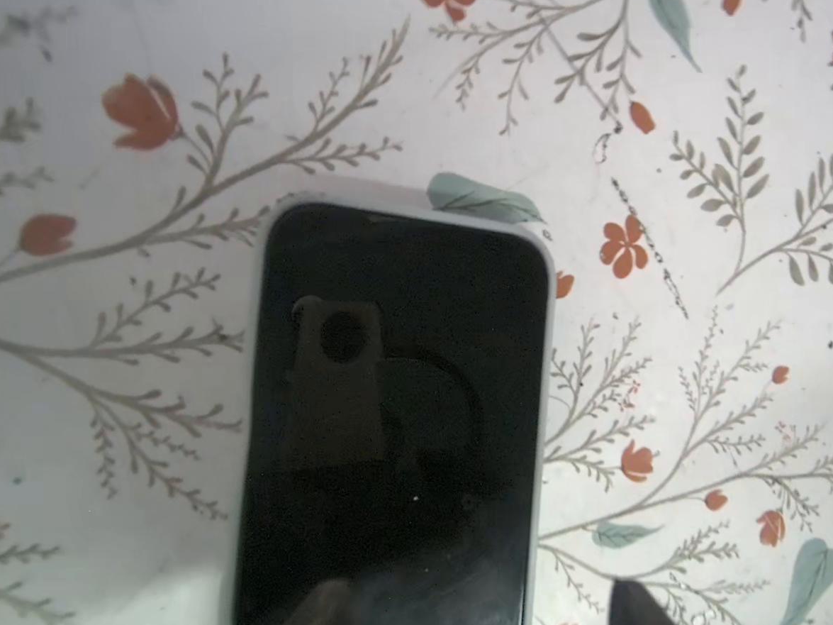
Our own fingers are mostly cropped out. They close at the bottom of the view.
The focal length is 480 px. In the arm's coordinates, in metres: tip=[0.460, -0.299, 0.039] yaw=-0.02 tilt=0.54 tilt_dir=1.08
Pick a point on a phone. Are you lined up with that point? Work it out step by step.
Phone: at (394, 462)
Where the gripper would land: (464, 557)
Error right in the image ≈ -0.016 m
Error up in the image ≈ 0.024 m
Image right, in the arm's axes = (cos(yaw), sin(yaw)) = (cos(-0.02), sin(-0.02)) = (1.000, -0.020)
Image up, in the arm's axes = (-sin(yaw), cos(yaw)) = (0.020, 1.000)
Move = error right × image right + error up × image up = -0.016 × (1.000, -0.020) + 0.024 × (0.020, 1.000) = (-0.016, 0.024) m
Target = tip + move = (0.460, -0.299) + (-0.016, 0.024) = (0.444, -0.275) m
Length of the move = √((-0.016)² + 0.024²) = 0.029 m
Lined up (within 0.02 m)? 0.029 ≥ 0.02, so no
